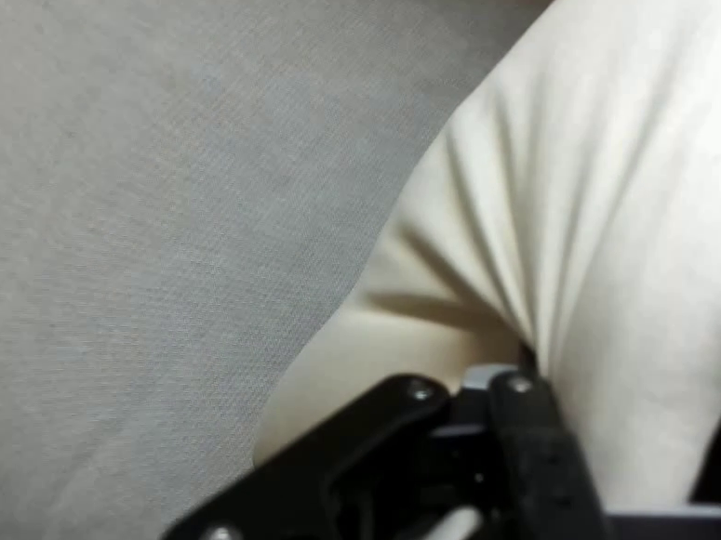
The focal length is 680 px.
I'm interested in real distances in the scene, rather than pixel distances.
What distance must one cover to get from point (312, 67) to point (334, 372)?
1.040 feet

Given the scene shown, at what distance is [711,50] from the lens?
11.9 cm

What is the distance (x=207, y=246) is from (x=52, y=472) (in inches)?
6.59

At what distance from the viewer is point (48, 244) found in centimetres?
44.8

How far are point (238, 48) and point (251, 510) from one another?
39.9 centimetres

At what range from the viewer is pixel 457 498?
12.1 centimetres

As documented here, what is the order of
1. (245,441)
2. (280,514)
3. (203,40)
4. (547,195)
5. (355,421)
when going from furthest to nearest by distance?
1. (203,40)
2. (245,441)
3. (547,195)
4. (355,421)
5. (280,514)

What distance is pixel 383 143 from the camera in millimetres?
419

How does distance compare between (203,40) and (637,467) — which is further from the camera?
(203,40)

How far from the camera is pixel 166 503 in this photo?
0.409 m

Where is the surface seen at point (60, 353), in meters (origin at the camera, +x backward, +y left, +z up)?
(-0.436, 0.186, -0.052)

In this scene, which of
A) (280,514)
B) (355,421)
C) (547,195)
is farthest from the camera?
(547,195)

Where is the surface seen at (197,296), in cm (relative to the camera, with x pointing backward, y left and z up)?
(-42.4, 9.9, -1.6)

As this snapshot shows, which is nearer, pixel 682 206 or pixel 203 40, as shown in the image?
pixel 682 206

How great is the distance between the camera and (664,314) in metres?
0.111

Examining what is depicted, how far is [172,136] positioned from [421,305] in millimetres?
334

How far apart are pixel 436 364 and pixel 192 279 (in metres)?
0.304

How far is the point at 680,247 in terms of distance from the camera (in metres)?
0.112

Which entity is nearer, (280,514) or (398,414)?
(280,514)

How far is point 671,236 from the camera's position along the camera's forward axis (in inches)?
4.48

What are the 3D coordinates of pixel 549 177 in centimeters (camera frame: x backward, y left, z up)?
(-13.6, -3.8, 1.9)

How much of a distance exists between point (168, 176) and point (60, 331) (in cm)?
11.8

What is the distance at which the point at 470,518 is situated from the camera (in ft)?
0.375
